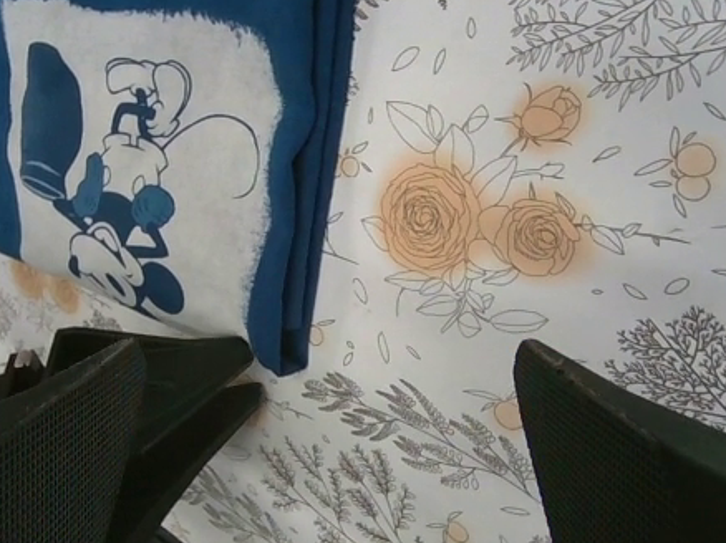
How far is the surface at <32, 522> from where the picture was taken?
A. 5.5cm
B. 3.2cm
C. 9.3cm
C.

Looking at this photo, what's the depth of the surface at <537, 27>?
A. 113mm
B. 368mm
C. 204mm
C.

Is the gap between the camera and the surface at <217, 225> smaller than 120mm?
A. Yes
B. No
B.

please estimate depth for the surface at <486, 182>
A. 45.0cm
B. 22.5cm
B.

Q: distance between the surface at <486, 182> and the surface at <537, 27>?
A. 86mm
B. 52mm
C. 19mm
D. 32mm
B.

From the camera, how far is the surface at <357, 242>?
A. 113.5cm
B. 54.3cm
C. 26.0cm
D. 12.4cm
C.

